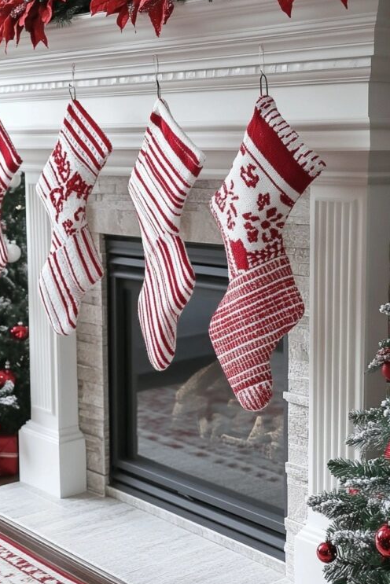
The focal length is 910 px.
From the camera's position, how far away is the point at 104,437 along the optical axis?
10.8ft

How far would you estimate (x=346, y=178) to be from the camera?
2.22m

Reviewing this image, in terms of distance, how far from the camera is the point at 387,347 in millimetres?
2033

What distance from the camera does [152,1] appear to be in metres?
2.31

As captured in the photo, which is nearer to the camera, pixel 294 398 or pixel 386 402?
pixel 386 402

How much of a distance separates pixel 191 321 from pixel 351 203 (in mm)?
919

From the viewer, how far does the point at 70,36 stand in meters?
2.67

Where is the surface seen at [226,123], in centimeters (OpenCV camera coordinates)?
(8, -45, 242)

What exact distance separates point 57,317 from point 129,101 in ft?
2.30

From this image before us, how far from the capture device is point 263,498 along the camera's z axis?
2.85 m

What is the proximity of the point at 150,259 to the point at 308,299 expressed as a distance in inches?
17.8

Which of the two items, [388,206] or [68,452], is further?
[68,452]

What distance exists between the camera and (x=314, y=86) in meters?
2.21

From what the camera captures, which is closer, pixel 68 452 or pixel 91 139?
pixel 91 139

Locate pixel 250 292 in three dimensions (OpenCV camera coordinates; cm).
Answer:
(14, 0, 222)

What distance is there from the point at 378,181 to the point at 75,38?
41.1 inches

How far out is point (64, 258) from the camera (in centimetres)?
276

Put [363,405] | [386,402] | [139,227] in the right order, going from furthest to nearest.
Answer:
[139,227] → [363,405] → [386,402]

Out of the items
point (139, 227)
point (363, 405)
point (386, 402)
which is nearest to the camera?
point (386, 402)

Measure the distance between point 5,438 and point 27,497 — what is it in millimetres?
281

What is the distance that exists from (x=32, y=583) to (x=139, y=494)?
0.67 metres

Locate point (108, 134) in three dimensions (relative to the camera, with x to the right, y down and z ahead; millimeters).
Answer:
(-270, -491, 2799)

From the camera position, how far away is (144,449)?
3257 millimetres
